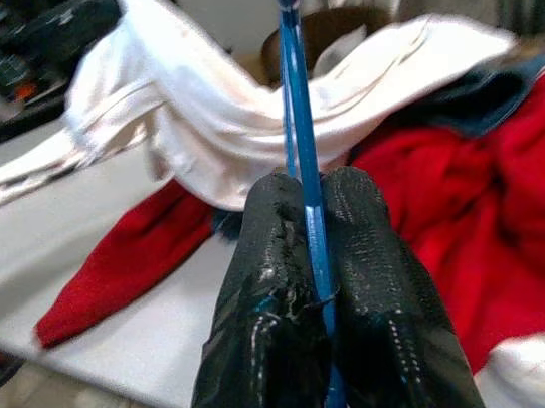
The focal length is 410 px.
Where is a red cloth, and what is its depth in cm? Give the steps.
Position in the image: (163, 229)
Opposite edges: (97, 245), (142, 294)
Span in pixels = √((142 - 97)² + (294 - 245)²) = 67 px
True span ≈ 6.1 cm
Distance = focal length · true span / span in pixels = 410 · 6.1 / 67 = 37.3 cm
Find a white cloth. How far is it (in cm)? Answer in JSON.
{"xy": [157, 68], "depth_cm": 30.3}
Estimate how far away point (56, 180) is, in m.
0.739
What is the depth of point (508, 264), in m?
0.252
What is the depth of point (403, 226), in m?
0.290
